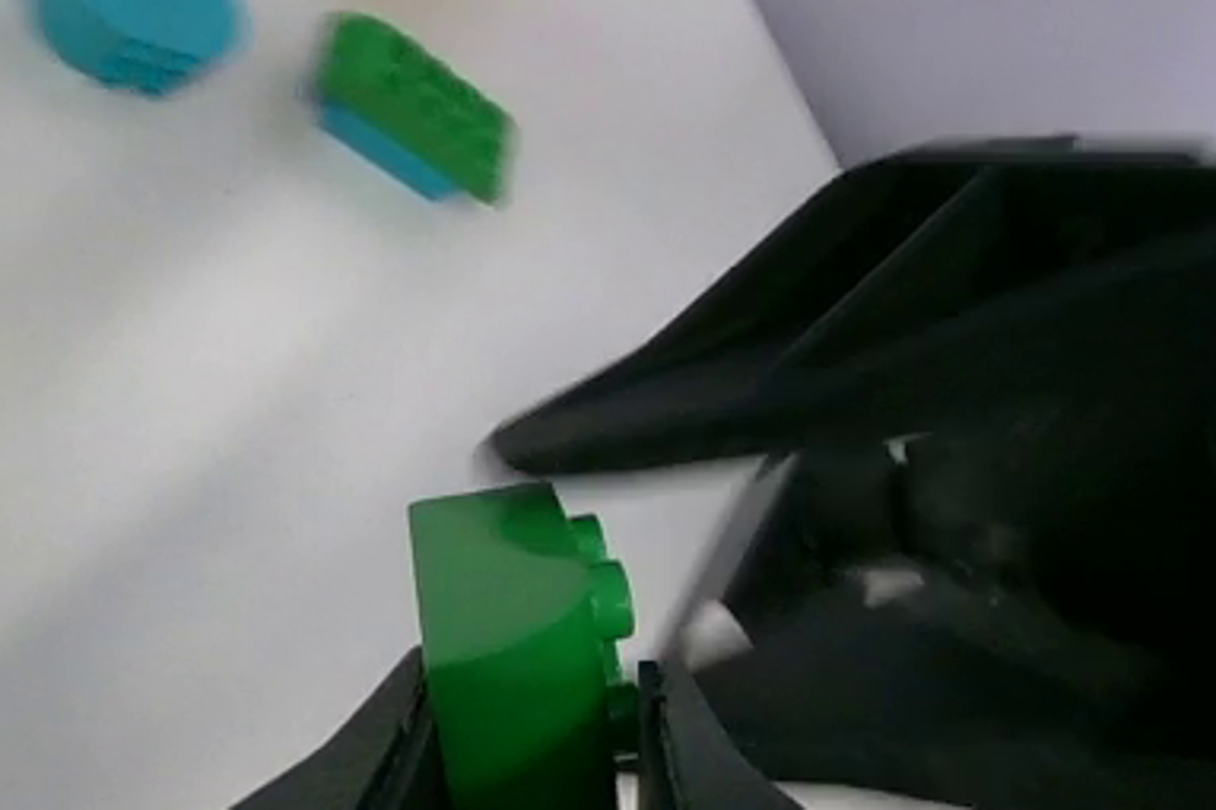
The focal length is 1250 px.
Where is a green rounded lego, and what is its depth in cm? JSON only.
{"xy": [512, 621], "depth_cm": 12.5}
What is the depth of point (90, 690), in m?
0.39
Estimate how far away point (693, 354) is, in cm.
16.9
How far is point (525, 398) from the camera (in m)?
0.56
